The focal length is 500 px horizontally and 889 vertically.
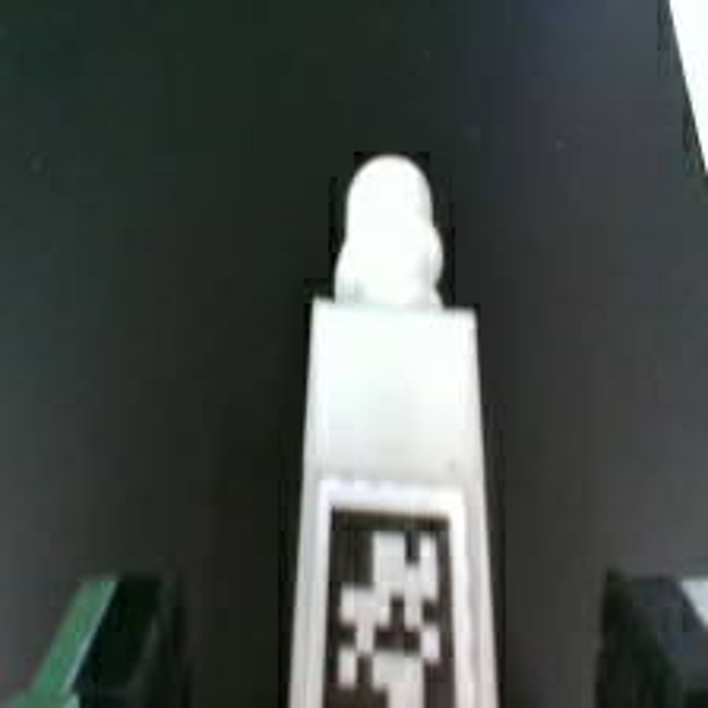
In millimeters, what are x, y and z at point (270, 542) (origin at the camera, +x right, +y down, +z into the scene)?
(-20, 24, 111)

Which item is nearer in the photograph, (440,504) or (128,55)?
(440,504)

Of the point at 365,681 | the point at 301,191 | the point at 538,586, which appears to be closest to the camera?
the point at 365,681

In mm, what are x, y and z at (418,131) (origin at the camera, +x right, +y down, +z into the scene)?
(18, -36, 147)

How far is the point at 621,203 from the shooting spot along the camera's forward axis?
5.50 inches

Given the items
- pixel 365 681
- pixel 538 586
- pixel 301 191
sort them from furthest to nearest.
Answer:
pixel 301 191 → pixel 538 586 → pixel 365 681

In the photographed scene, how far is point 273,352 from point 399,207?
0.039m

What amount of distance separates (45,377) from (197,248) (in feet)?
0.131

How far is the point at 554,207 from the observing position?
0.139 metres

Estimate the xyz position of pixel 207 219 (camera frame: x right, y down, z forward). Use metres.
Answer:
(-0.042, -0.020, 0.136)

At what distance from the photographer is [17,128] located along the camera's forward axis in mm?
145

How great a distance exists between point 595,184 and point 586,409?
41mm

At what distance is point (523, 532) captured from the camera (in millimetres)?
112

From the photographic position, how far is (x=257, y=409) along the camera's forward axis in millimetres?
120

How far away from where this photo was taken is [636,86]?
0.500 ft

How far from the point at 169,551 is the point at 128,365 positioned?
0.030 m

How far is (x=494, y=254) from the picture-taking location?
13.4cm

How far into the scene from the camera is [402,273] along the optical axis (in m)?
0.103

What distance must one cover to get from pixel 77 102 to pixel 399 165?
10.0 cm

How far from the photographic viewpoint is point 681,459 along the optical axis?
0.118 meters

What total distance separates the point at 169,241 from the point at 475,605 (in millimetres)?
97

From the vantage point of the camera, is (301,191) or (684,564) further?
(301,191)

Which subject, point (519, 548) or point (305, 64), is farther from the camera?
point (305, 64)
